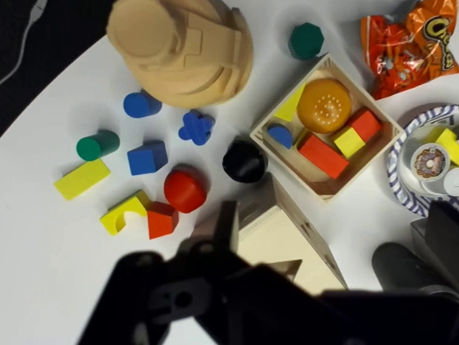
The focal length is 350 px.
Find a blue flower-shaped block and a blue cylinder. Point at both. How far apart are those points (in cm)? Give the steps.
Blue flower-shaped block: pixel (197, 127), depth ≈ 43.3 cm
Blue cylinder: pixel (142, 105), depth ≈ 40.3 cm
Difference across the image ≈ 6.1 cm
Depth difference = 43.3 - 40.3 = 3.0 cm
Straight-line distance = √(difference across the image² + depth difference²) = √(6.1² + 3.0²) = 6.8 cm
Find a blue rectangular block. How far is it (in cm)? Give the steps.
Pixel: (147, 158)
Edges: (144, 144), (150, 173)
Size in pixels = √((150 - 144)² + (173 - 144)²) = 30 px
Real size ≈ 3.7 cm
Distance from the camera = focal length · real size / size in pixels = 350 · 3.7 / 30 = 43.2 cm
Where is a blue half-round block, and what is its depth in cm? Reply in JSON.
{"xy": [280, 136], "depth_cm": 44.2}
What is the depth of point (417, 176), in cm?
44.9
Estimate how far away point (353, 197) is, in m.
0.50
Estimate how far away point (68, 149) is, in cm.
47.2
